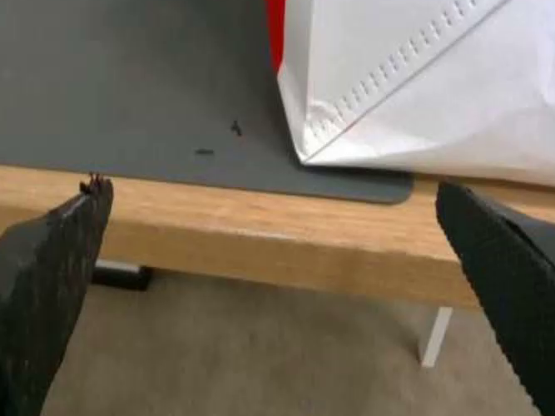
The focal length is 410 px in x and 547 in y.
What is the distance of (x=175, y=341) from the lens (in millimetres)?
1102

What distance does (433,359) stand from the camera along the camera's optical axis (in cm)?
110.6

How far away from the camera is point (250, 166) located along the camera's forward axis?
0.231 meters

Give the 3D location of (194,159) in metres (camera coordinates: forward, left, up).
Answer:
(0.233, 0.049, 0.022)

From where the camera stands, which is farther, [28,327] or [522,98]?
[522,98]

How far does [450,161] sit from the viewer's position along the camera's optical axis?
0.216 m

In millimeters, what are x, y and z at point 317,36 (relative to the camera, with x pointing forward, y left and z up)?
(199, -19, 64)

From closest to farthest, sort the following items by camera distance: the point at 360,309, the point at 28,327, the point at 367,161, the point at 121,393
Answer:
the point at 28,327 → the point at 367,161 → the point at 121,393 → the point at 360,309

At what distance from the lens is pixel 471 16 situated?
185 mm

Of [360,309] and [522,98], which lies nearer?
[522,98]

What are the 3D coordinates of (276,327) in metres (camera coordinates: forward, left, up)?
(1.139, 0.005, -0.250)

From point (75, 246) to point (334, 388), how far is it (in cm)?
102.4

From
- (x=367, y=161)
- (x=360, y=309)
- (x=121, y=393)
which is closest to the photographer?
(x=367, y=161)

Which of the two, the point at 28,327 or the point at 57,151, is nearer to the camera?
the point at 28,327

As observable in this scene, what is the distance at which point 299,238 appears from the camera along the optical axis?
206 millimetres

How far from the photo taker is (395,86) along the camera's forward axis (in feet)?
0.667

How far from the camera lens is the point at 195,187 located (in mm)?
221

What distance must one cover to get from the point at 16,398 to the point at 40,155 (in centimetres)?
18.9

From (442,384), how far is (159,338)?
75.1 cm

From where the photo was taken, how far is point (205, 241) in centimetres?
21.0

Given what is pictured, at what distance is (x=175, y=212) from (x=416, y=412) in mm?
976

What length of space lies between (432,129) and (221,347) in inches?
38.16

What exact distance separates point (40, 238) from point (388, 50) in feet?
0.542
